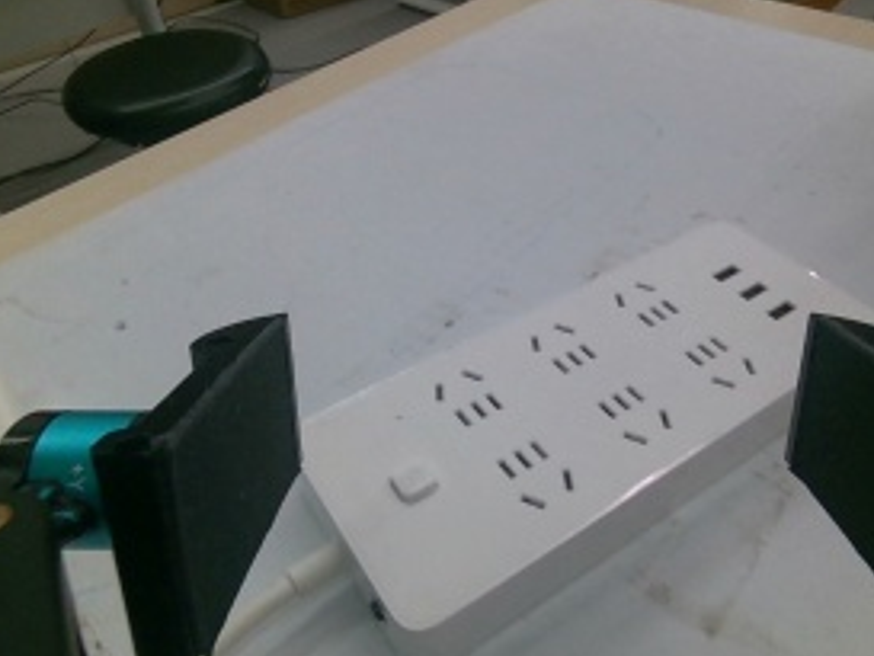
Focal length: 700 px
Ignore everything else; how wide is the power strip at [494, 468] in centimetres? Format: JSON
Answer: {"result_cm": 8.8}
